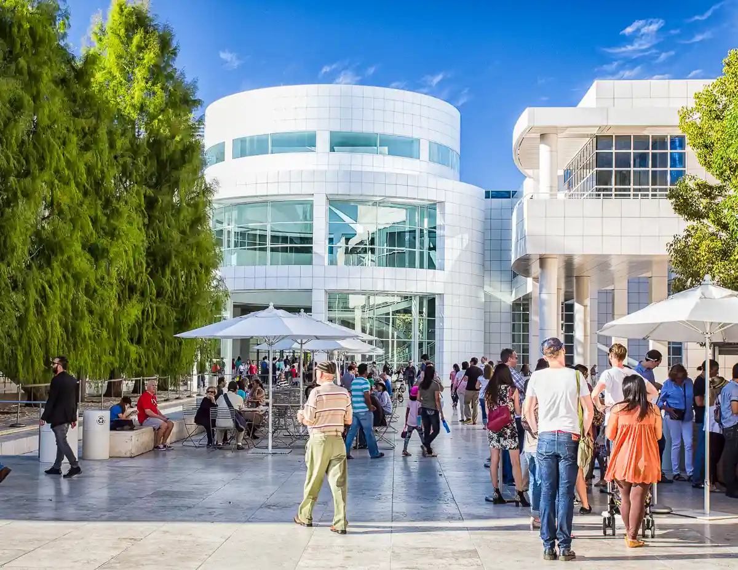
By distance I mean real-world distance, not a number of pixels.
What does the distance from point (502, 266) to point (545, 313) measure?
84.1 ft

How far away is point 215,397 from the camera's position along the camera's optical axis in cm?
1786

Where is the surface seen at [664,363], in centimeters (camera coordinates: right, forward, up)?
(1132, 3441, -302)

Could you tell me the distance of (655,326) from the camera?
12430 millimetres

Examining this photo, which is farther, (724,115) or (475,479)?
(724,115)

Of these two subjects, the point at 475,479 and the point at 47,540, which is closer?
the point at 47,540

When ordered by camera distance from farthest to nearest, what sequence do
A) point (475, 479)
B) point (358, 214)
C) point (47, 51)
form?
point (358, 214)
point (47, 51)
point (475, 479)

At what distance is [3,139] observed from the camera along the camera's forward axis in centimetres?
2056

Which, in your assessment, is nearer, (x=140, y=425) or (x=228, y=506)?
(x=228, y=506)

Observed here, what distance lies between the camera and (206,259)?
3122cm

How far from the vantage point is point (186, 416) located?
67.9ft

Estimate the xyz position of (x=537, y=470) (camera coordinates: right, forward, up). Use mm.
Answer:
(1529, 8133, -1682)

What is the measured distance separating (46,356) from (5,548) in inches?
598

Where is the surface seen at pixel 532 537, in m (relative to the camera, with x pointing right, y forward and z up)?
(1.60, 8.81, -2.48)

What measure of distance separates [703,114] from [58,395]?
14.2 metres

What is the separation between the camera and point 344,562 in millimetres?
7699

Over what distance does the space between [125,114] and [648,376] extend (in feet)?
70.2

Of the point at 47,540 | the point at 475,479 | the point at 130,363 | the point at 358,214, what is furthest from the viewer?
the point at 358,214

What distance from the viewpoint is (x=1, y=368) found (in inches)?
836

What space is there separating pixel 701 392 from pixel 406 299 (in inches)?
1590

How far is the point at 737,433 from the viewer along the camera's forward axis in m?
11.8

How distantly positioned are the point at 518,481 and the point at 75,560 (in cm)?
534

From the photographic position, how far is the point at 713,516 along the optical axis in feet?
32.9
